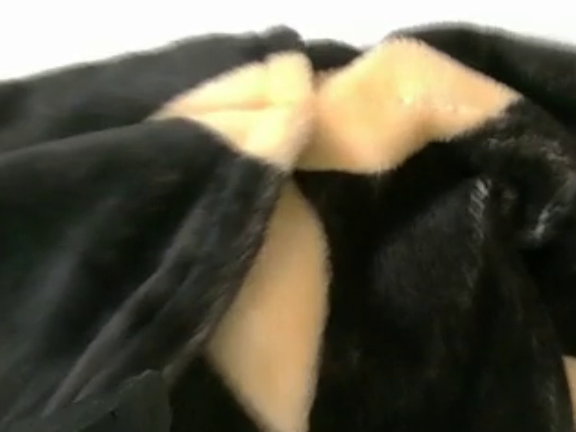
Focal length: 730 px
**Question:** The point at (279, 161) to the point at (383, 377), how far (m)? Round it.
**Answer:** About 0.07 meters

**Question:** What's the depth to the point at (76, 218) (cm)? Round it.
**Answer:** About 20 centimeters

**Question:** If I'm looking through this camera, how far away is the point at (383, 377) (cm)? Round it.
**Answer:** About 21 centimeters

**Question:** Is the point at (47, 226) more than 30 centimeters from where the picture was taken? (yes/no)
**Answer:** No

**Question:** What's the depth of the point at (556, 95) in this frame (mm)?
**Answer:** About 212 millimeters

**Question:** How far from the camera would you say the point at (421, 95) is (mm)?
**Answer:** About 203 millimeters

